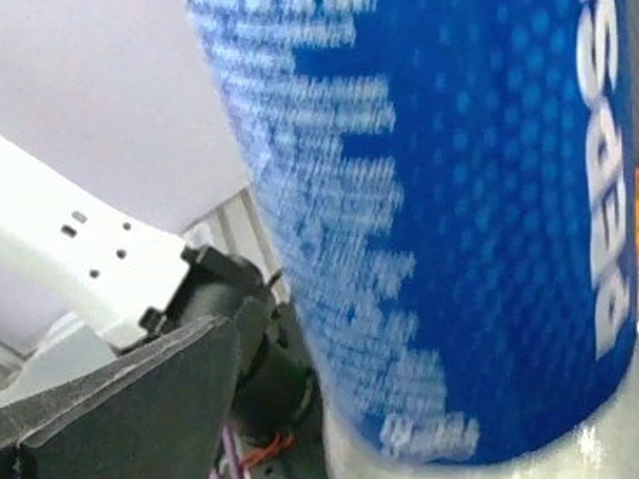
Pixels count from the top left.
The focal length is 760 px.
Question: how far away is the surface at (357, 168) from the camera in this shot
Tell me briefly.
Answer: Roughly 0.080 m from the viewpoint.

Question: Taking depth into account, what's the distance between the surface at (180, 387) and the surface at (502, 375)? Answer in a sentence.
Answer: It's about 0.060 m.

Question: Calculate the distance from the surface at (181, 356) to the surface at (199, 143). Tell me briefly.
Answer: 0.659 m or so.

